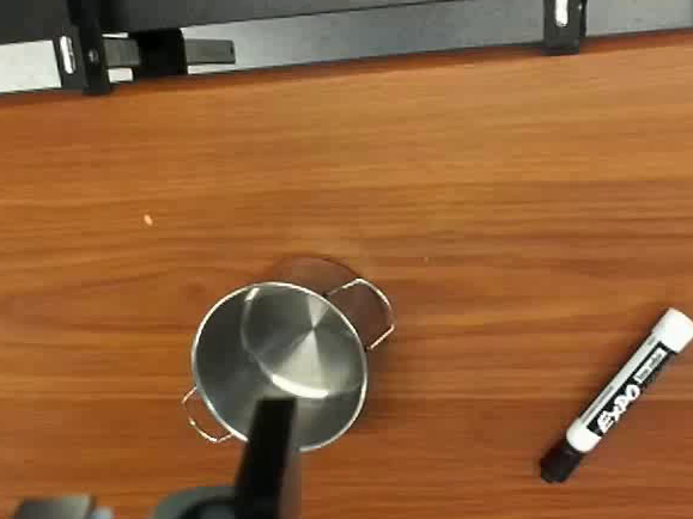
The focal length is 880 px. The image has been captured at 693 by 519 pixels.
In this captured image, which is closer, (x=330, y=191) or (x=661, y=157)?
(x=661, y=157)

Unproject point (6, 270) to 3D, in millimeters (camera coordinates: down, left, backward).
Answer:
(8, 213, -565)

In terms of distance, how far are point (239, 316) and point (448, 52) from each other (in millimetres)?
190

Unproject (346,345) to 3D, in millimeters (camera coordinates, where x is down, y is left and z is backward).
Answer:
(51, 0, -517)

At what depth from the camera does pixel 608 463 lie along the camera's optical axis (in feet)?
1.621

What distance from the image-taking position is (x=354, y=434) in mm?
531

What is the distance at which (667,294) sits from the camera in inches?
18.17

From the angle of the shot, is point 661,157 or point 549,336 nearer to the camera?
point 661,157

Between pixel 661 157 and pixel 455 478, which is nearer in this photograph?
pixel 661 157

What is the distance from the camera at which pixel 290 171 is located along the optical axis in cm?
50.1

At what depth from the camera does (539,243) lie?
1.555 feet

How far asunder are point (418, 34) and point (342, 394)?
60.7 cm

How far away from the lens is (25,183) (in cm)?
54.5

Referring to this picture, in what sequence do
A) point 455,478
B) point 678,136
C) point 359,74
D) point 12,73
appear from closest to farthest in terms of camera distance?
point 678,136, point 359,74, point 455,478, point 12,73

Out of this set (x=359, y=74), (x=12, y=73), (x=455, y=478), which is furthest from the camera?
(x=12, y=73)

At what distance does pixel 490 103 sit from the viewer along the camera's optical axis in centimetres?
46.4

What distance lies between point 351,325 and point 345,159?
10.0cm

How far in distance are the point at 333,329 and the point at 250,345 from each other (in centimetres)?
5.4

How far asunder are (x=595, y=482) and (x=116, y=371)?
0.304 metres

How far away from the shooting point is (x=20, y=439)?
0.596 meters

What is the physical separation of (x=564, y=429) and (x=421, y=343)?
0.315 ft

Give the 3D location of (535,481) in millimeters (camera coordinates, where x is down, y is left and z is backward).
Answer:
(132, -112, -508)

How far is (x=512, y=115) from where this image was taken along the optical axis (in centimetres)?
46.2
